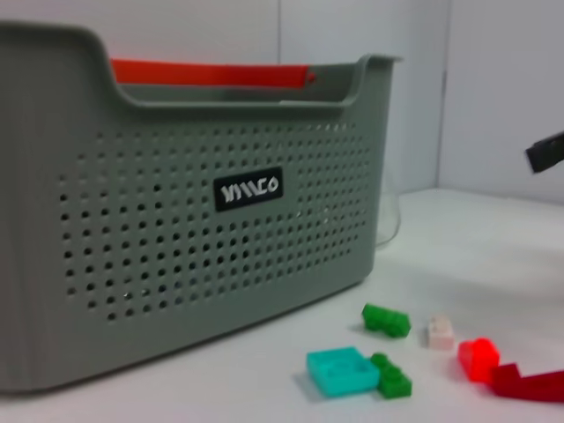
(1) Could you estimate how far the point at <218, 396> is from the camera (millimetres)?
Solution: Approximately 300 millimetres
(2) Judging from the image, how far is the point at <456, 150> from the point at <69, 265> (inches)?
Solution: Approximately 31.1 inches
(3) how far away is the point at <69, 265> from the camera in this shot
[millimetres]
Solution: Approximately 282 millimetres
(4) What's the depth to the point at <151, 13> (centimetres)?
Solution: Approximately 55.6 centimetres
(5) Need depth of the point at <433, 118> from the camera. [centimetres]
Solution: Approximately 92.8 centimetres
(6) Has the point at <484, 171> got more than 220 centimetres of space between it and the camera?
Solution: No
